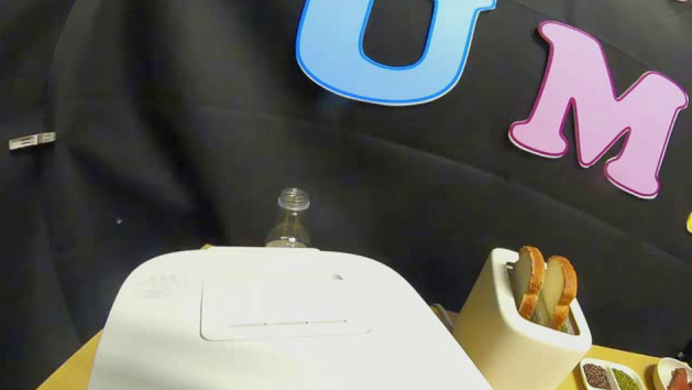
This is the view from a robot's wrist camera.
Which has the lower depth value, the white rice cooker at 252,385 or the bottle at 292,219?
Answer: The white rice cooker, it seems.
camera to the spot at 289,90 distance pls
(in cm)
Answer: 56.0 cm.
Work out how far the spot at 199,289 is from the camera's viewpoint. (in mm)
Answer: The camera is 234 mm from the spot at 199,289.
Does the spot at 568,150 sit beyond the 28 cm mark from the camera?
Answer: yes
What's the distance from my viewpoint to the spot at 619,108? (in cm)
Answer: It's 47.9 cm away.
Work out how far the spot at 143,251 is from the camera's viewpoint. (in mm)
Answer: Roughly 660 mm from the viewpoint.
